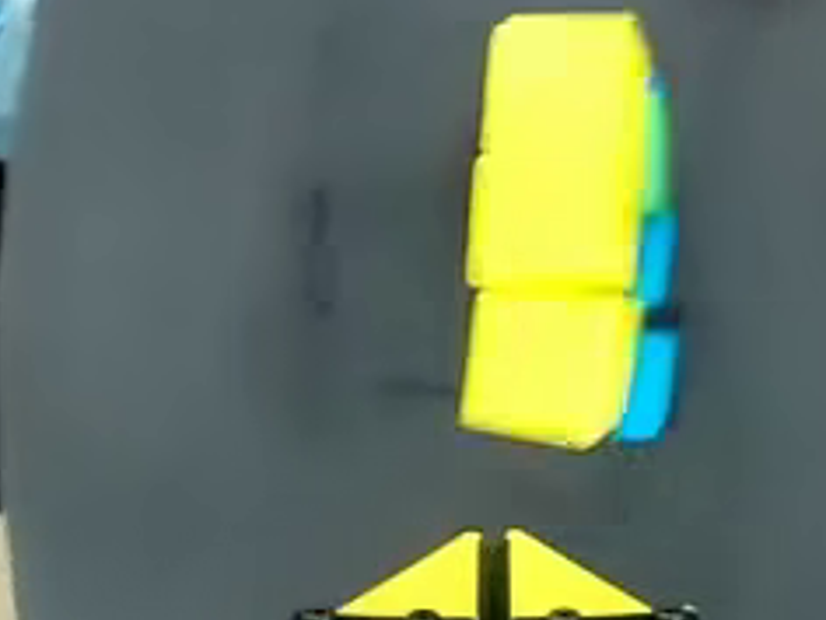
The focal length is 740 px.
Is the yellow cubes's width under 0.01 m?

no

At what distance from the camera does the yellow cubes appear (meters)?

Judging by eye, the yellow cubes are 0.156 m from the camera.

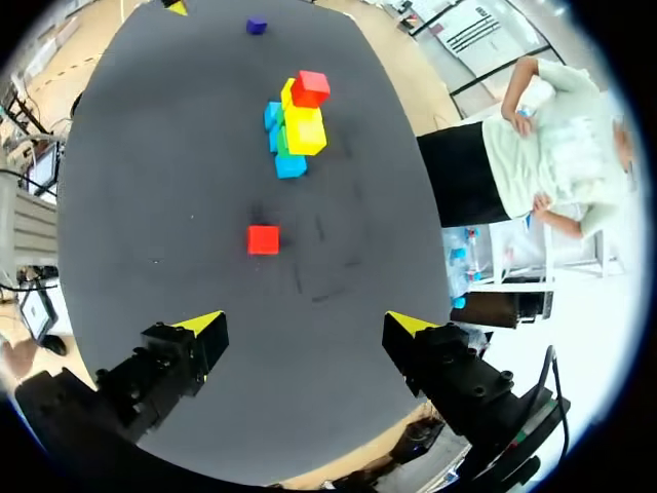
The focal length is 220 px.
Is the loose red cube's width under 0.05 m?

yes

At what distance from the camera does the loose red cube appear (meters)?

Judging by eye, the loose red cube is 0.230 m from the camera.

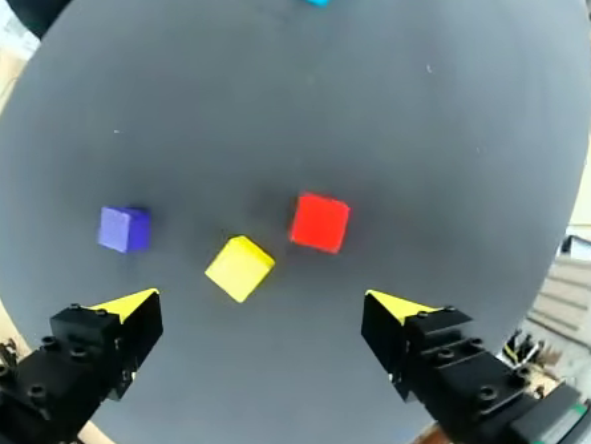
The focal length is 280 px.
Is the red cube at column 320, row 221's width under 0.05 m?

yes

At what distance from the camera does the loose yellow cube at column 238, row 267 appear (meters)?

Judging by eye, the loose yellow cube at column 238, row 267 is 0.170 m from the camera.

